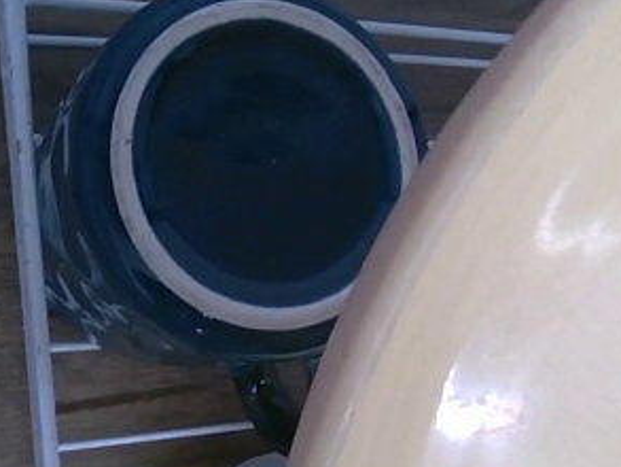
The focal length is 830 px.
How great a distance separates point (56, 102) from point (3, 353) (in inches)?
3.10

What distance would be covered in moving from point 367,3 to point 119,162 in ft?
0.596

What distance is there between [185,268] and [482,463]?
8.0 centimetres

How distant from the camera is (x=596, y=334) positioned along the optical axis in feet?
0.372

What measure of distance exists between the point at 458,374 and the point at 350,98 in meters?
0.097

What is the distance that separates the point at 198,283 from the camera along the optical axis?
0.169 meters

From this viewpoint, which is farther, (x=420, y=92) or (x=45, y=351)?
(x=420, y=92)

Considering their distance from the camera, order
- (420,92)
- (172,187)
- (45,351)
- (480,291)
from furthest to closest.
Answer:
(420,92), (45,351), (172,187), (480,291)

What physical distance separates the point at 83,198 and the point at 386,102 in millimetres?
70

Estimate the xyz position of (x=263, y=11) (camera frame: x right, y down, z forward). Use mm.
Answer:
(-10, -46, 182)

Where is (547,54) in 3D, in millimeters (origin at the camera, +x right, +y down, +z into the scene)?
(22, -16, 80)

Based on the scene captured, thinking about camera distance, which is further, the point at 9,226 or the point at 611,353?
the point at 9,226

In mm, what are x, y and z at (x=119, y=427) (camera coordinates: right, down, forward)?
(-60, 61, 254)

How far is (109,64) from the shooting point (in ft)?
0.557

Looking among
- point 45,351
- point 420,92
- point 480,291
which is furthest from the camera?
point 420,92

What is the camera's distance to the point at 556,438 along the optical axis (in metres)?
0.114

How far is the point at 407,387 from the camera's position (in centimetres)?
10.1

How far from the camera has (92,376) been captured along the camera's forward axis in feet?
0.827

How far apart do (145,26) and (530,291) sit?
0.336 ft

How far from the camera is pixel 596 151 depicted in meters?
0.105

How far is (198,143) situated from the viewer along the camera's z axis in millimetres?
175

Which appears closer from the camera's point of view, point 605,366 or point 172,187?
point 605,366

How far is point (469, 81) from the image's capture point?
0.340m
